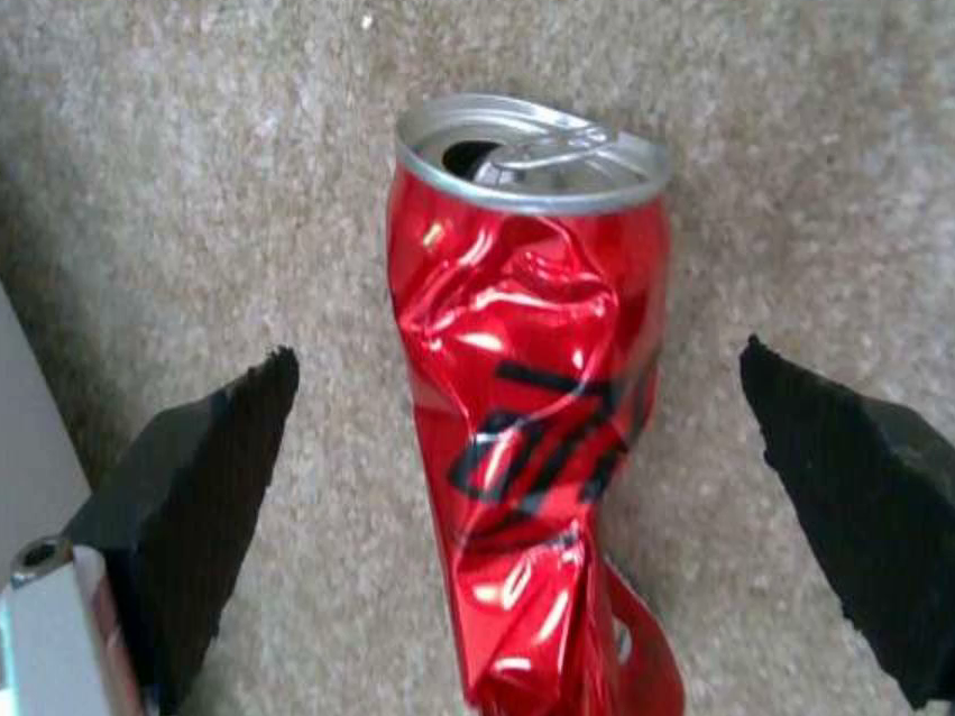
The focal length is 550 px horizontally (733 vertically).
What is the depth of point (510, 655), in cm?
11.6
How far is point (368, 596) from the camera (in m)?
0.183
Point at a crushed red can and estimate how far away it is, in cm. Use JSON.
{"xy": [531, 238], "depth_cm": 9.0}
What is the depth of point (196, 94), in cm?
16.1
